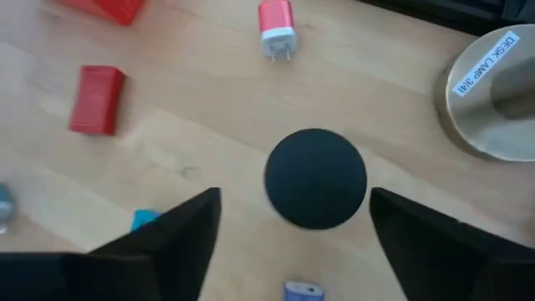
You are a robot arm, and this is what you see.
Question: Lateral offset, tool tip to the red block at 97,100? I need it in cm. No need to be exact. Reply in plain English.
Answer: With respect to the gripper tips, the lateral displacement of the red block at 97,100 is 16cm left.

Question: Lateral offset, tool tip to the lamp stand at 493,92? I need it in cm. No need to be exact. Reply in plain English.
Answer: With respect to the gripper tips, the lateral displacement of the lamp stand at 493,92 is 14cm right.

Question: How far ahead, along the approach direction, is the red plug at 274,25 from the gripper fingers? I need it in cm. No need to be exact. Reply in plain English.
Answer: Projected onto the approach axis, the distance from the fingertips to the red plug at 274,25 comes to 14cm.

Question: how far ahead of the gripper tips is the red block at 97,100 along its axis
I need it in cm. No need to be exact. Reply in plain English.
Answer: Along where the gripper points, the separation between its tips and the red block at 97,100 is 14cm.

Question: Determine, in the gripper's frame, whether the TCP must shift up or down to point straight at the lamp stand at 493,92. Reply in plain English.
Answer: In the end effector's frame, the vertical direction toward the lamp stand at 493,92 is up.

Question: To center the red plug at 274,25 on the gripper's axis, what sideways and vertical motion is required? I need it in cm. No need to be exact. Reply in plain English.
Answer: To center the red plug at 274,25 on the tool axis, the gripper moves 1cm left and 7cm up.

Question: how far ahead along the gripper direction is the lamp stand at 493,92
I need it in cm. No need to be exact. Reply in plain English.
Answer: The fingertips would come level with the lamp stand at 493,92 after a forward move of 9cm.

